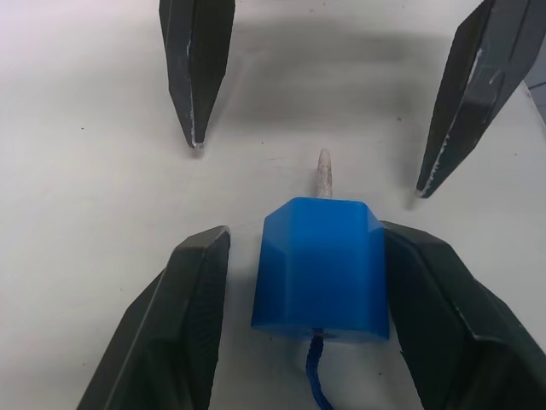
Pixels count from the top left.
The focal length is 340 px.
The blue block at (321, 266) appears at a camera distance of 7.7 centimetres.
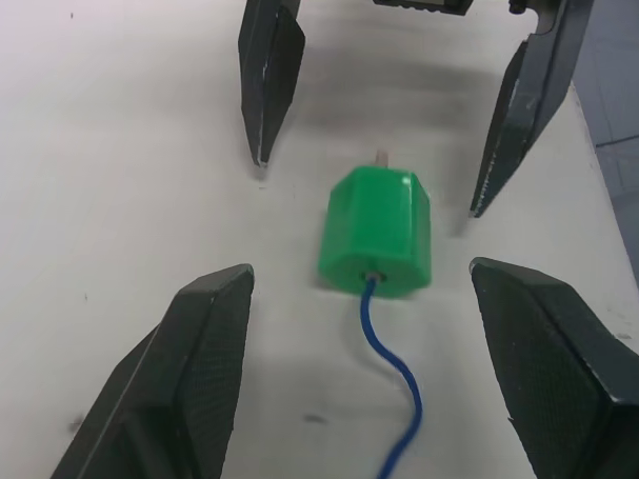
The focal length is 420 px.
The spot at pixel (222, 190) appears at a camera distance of 14.6 centimetres.
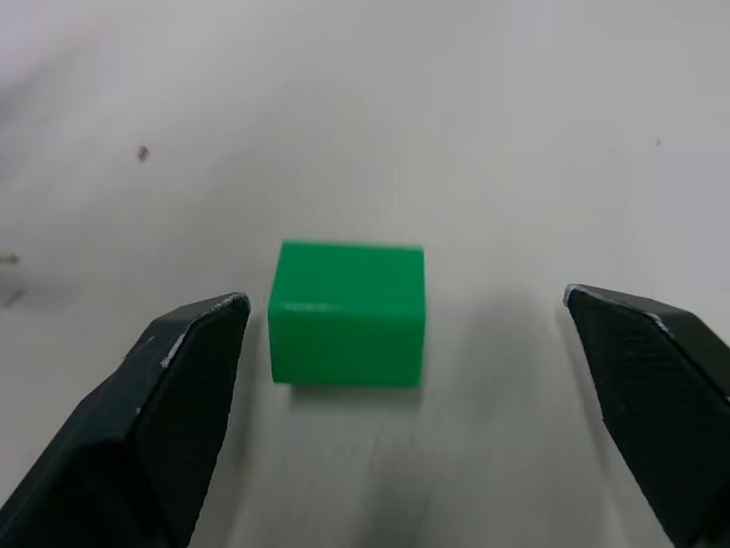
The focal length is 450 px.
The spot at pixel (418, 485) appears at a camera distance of 9.0 centimetres.
